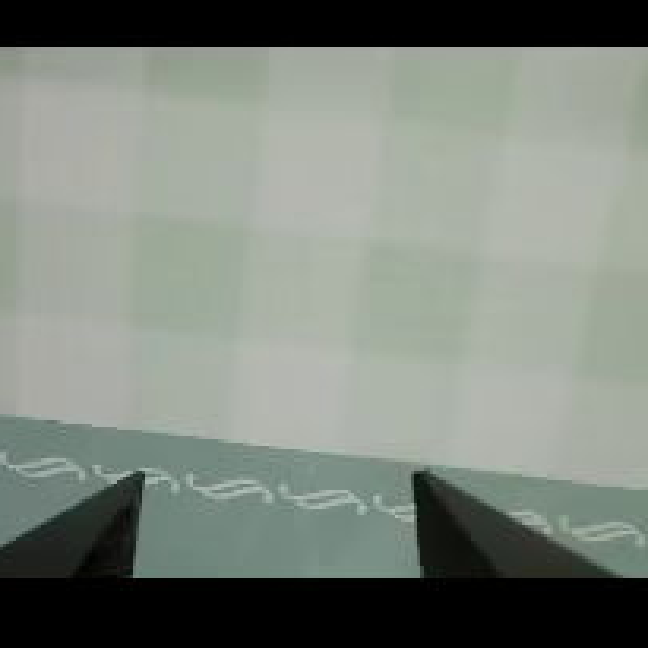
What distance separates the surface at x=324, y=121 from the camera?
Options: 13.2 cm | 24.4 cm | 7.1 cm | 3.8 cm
24.4 cm
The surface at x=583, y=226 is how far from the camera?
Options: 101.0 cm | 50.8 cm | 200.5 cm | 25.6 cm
25.6 cm
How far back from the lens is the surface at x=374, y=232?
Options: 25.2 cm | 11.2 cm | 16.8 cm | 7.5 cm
25.2 cm
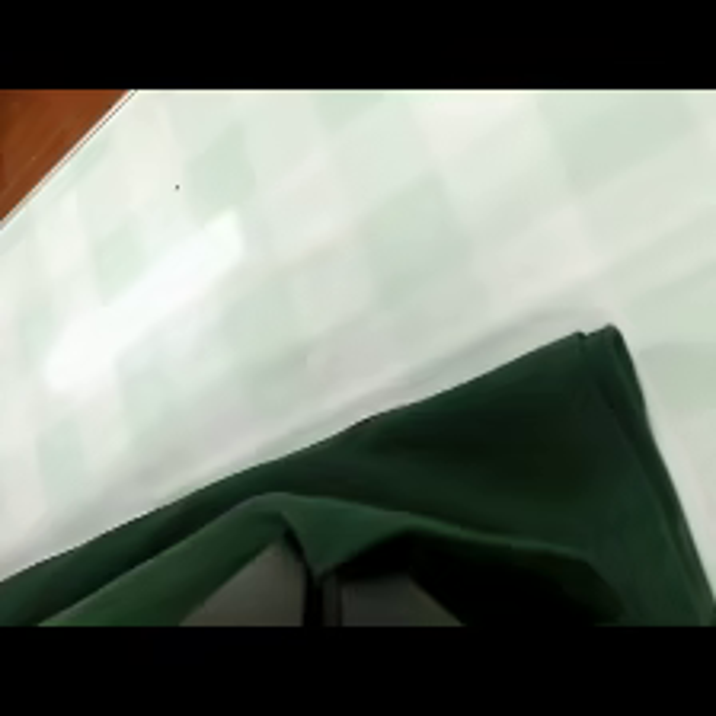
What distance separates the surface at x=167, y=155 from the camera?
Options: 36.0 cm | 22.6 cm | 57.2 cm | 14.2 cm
36.0 cm
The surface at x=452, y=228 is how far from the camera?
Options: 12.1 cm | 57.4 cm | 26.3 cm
26.3 cm
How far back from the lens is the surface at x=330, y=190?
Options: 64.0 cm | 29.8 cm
29.8 cm
